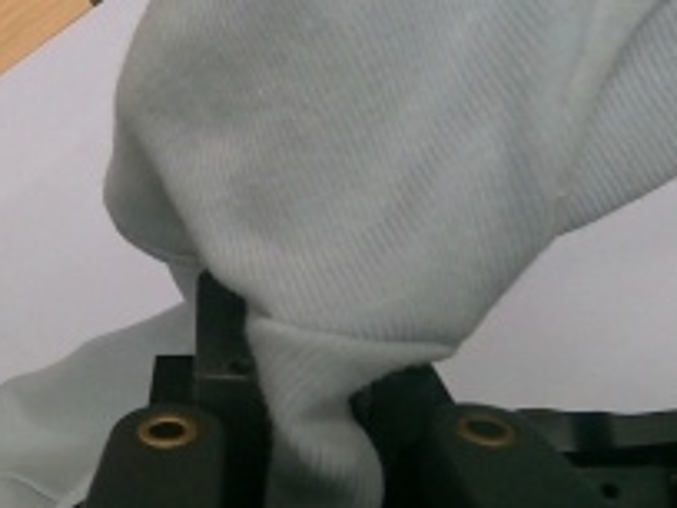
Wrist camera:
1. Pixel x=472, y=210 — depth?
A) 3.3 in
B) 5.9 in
A
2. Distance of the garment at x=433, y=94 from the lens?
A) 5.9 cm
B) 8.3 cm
B
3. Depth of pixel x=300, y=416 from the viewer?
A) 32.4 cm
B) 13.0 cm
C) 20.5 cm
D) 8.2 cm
D
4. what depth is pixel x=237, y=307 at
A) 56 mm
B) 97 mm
B
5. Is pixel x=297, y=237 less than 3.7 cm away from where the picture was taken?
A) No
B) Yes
A
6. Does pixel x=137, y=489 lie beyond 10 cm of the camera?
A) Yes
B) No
B
